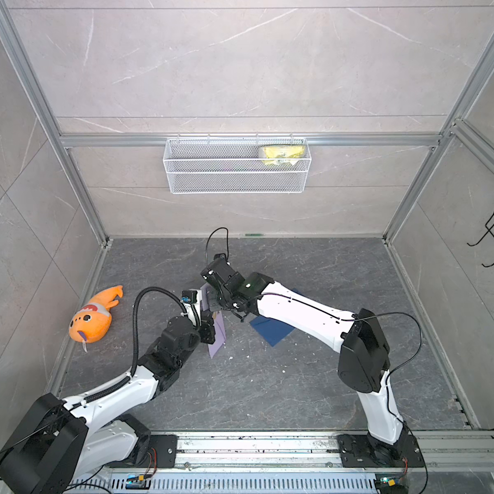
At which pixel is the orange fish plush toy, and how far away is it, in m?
(90, 323), 0.883 m
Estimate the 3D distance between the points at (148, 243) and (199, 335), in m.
0.601
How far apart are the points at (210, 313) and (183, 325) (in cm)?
19.2
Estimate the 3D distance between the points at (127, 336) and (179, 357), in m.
0.358
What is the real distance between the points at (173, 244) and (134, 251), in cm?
15.4
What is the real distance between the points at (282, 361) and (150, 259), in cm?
61.8
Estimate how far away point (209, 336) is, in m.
0.752
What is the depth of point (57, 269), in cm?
96.7
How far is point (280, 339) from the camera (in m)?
0.950
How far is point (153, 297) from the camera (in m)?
1.044
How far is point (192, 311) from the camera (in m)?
0.688
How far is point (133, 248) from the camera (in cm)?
120.4
